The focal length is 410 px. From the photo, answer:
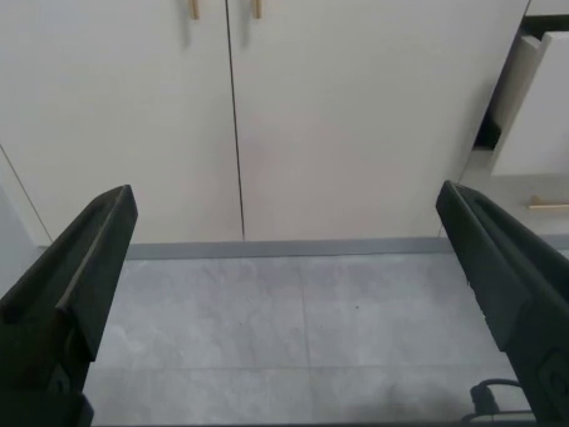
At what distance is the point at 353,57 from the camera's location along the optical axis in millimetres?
624

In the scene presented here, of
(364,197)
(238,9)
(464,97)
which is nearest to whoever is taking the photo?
(238,9)

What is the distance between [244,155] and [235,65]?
168mm

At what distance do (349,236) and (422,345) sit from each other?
26.7cm

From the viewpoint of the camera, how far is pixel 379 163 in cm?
77.2

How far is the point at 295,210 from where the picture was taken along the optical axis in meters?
0.844

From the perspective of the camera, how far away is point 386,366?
2.689 feet

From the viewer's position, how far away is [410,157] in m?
0.764

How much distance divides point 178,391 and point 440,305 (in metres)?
0.582

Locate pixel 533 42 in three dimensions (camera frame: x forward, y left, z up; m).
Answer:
(0.619, -0.366, 0.253)

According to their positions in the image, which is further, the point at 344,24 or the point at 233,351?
the point at 233,351

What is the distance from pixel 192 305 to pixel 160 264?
157 mm

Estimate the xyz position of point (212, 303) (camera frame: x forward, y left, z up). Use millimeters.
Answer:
(925, 165, -204)

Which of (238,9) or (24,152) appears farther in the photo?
(24,152)

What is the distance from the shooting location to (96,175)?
741 millimetres

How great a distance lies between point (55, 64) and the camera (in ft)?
1.942

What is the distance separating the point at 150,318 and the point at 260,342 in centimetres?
25.3

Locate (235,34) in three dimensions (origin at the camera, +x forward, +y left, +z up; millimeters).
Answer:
(586, 72, 259)

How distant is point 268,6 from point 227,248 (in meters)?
0.582

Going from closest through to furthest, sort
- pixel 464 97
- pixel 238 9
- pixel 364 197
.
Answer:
pixel 238 9, pixel 464 97, pixel 364 197

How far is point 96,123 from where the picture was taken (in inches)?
26.27

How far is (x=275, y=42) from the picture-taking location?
598 millimetres
